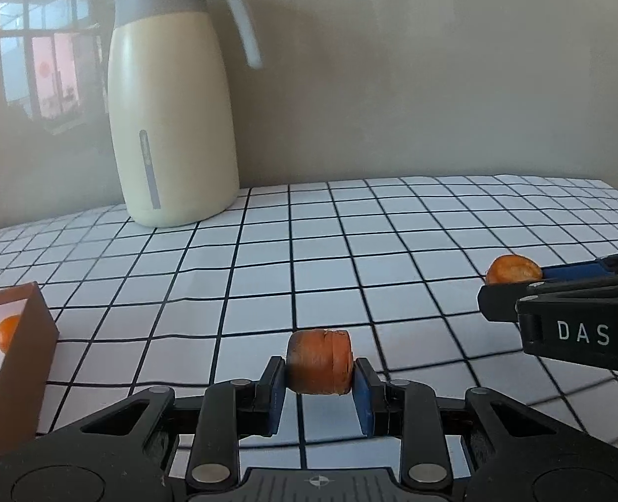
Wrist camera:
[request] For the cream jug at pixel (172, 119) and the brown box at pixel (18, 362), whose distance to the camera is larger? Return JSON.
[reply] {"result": "cream jug"}
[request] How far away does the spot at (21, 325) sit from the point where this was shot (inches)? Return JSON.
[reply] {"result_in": 6.5}
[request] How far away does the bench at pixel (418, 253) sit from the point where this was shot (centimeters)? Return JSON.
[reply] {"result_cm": 29.2}
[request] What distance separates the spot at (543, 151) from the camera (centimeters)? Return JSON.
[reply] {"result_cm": 46.2}
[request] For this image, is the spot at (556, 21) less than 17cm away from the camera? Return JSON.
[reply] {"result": false}
